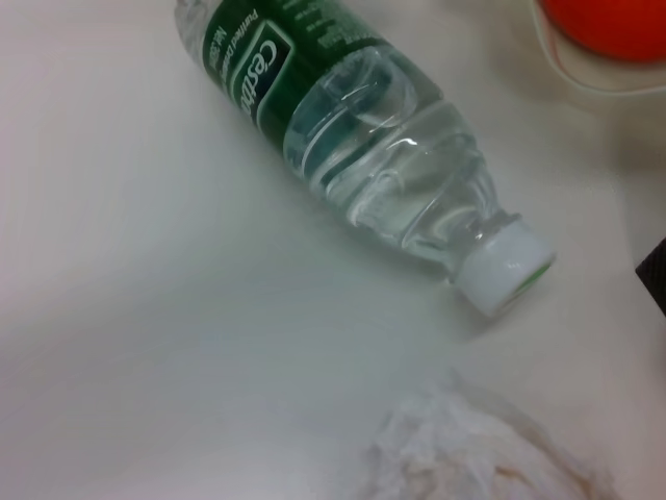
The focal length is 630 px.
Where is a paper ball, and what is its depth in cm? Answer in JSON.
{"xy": [468, 448], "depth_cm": 21.6}
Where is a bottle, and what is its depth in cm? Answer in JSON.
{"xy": [354, 136], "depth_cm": 20.9}
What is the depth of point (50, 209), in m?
0.259
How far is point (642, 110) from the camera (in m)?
0.281
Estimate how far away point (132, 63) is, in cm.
29.5
